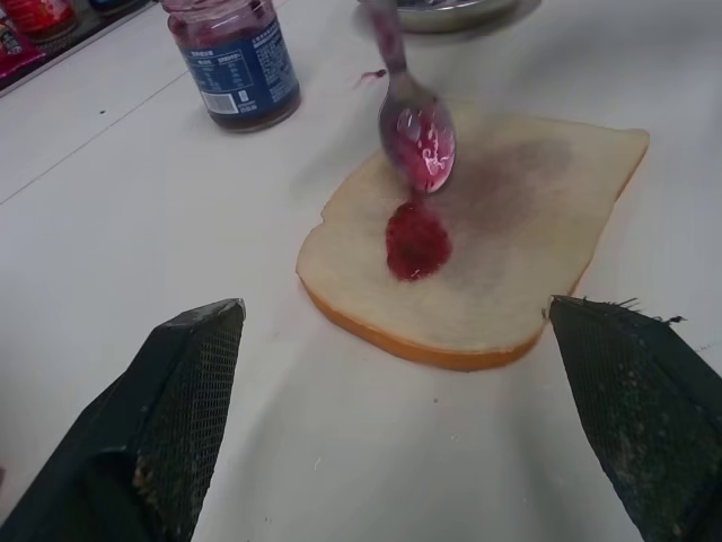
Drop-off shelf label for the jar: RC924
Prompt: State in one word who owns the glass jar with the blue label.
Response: Unknown.

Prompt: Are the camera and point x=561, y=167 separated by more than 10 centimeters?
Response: yes

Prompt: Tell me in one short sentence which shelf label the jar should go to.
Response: The jar should go to the shelf labelled RC924.

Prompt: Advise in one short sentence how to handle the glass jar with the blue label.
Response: Grip it gently around the sides and keep it upright so nothing spills.

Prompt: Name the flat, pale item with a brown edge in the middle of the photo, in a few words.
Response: A slice of bread.

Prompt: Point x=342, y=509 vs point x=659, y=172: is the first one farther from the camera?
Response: no

